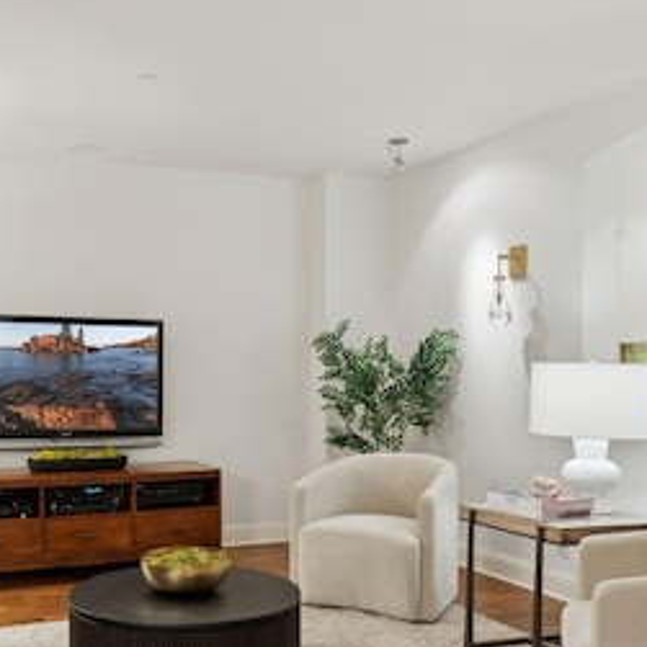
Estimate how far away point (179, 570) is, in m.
3.201
